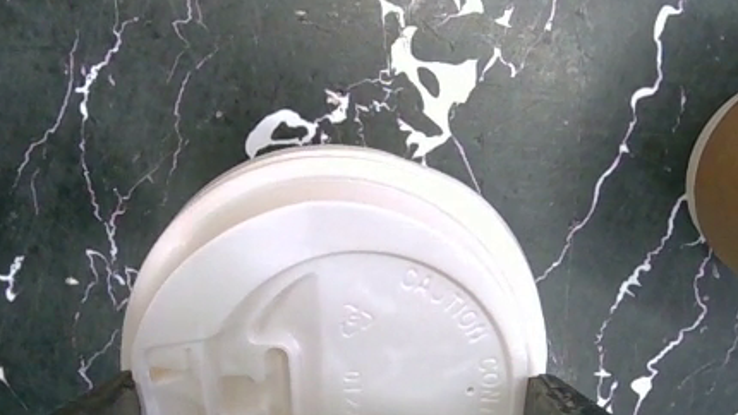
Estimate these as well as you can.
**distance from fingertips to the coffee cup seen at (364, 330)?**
0.7 in.

